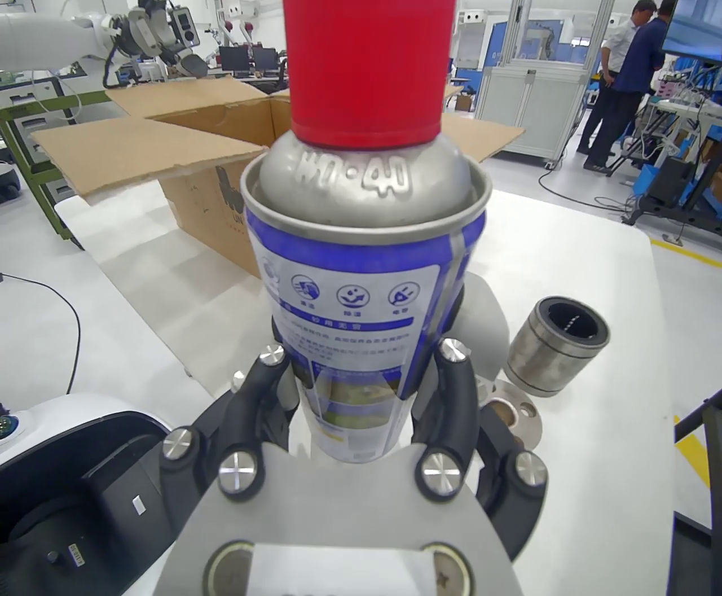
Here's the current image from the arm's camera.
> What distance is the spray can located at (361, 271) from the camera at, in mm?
about 58 millimeters
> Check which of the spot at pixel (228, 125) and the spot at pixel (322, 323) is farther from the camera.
the spot at pixel (228, 125)
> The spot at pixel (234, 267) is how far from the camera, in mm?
about 356 millimeters
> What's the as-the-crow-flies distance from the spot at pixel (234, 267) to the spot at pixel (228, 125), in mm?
about 262 millimeters
